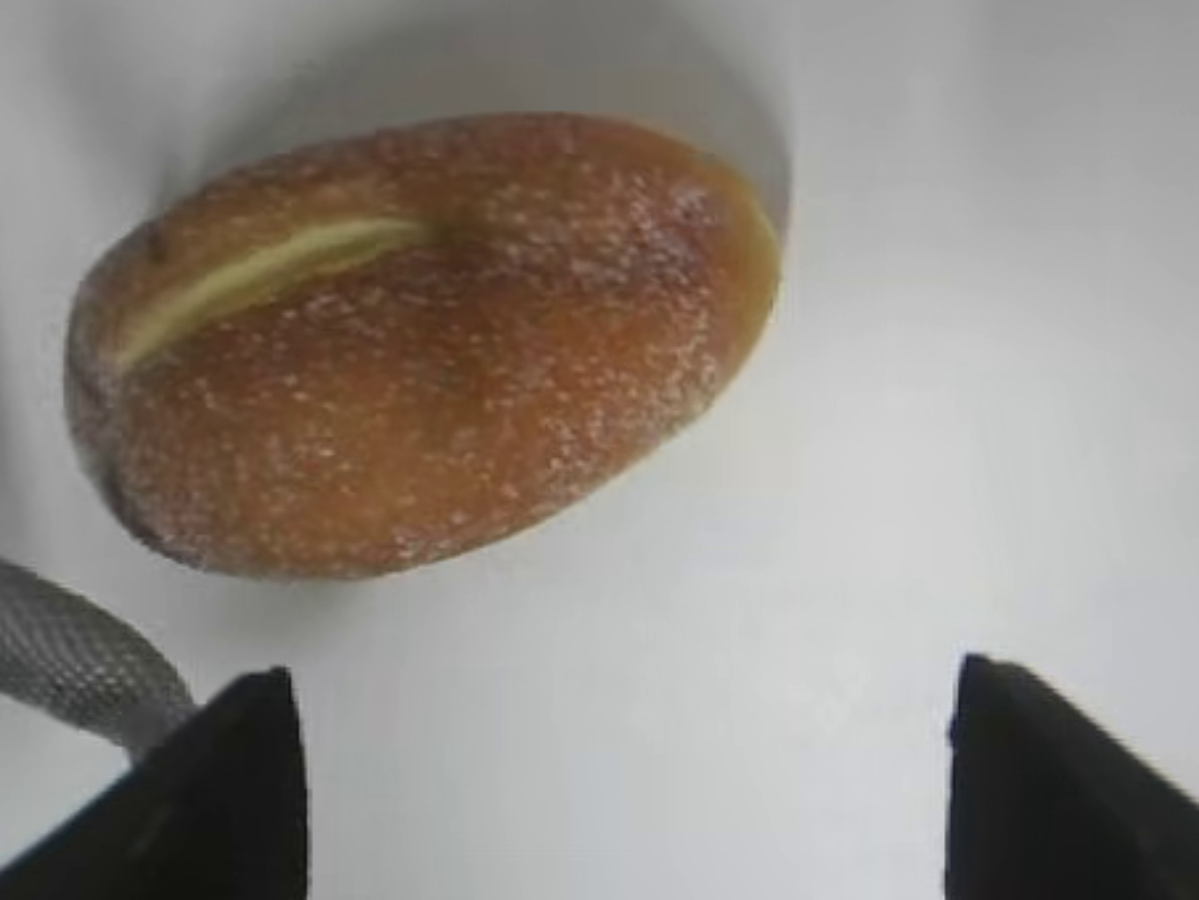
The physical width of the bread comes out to 5.8 cm.
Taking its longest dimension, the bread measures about 11.1 cm.
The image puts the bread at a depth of 17.3 cm.
